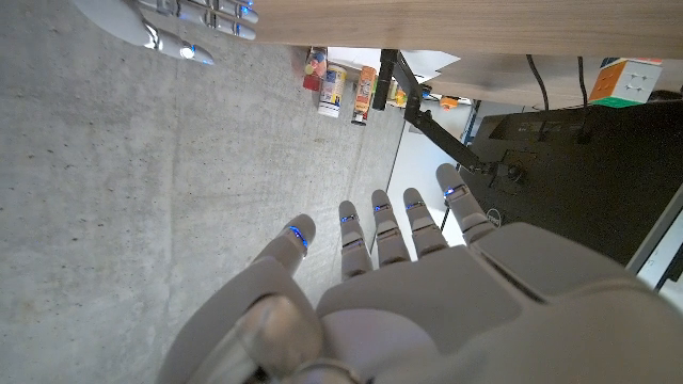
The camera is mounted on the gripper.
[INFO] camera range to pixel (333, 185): 151.5 cm
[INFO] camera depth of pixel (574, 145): 57.2 cm
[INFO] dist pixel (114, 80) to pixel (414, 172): 203.8 cm
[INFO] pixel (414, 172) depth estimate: 220.3 cm
